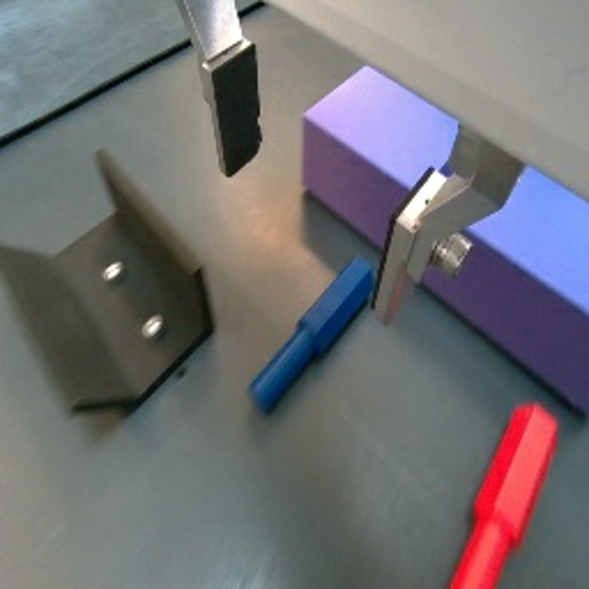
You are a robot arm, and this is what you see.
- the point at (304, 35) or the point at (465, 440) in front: the point at (465, 440)
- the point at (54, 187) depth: 0.308 metres
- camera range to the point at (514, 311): 0.210 metres
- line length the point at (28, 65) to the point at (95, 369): 0.283 metres
